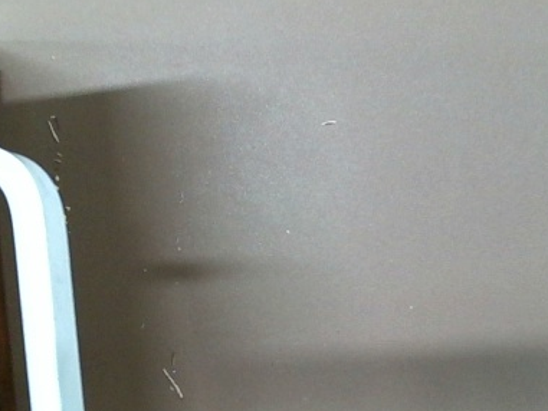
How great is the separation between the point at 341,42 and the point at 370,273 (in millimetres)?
111

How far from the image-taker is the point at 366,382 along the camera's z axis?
26.3cm

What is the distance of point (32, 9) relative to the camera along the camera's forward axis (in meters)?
0.290

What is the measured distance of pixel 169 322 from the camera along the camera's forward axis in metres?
0.275

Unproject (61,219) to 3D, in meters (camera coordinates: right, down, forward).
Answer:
(-0.050, 0.003, 0.131)

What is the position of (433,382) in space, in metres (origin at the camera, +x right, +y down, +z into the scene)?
(0.076, 0.085, 0.259)

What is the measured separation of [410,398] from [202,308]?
0.110 metres

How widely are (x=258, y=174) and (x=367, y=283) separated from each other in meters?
0.075

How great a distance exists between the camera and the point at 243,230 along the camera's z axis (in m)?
0.273

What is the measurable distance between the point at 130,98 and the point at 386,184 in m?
0.133

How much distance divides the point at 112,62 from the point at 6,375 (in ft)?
0.575

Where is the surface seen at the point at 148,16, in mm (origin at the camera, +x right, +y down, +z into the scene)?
(-62, -93, 283)

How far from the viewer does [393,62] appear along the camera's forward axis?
0.880ft

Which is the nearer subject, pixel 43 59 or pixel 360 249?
pixel 360 249

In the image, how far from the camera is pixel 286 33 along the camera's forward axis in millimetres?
275

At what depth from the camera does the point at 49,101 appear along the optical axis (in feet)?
0.943

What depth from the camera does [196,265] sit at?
27.5 centimetres

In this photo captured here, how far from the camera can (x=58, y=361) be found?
12.2cm

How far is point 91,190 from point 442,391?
199mm

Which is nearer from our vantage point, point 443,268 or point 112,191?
point 443,268
